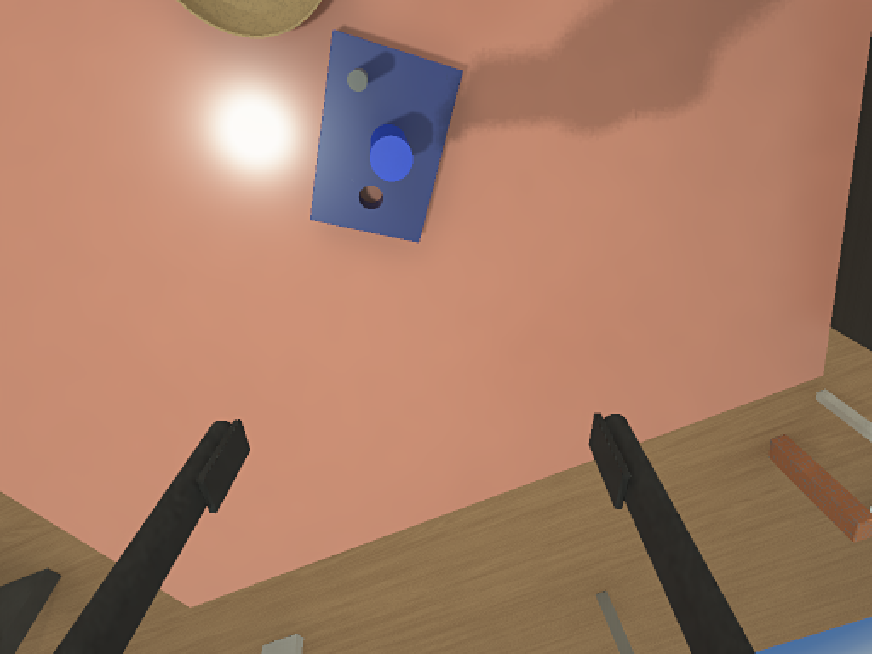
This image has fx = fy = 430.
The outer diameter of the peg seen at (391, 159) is 3.0 cm.
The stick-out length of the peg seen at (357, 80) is 6.3 cm.
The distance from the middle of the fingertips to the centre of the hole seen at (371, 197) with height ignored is 1.9 cm.
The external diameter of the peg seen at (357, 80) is 1.2 cm.
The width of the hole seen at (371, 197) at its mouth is 2.1 cm.
